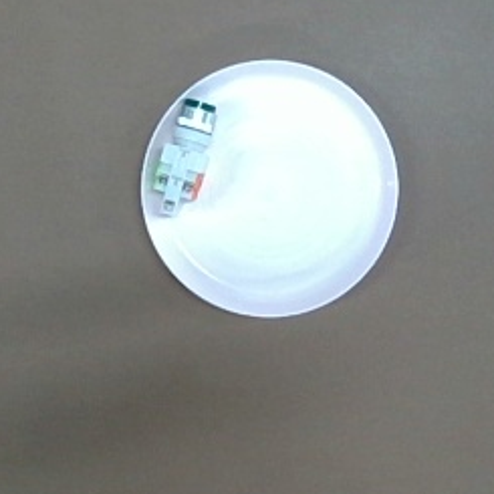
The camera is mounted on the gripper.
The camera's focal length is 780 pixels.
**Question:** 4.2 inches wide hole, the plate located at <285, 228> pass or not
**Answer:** No.

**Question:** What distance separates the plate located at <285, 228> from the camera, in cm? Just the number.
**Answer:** 58

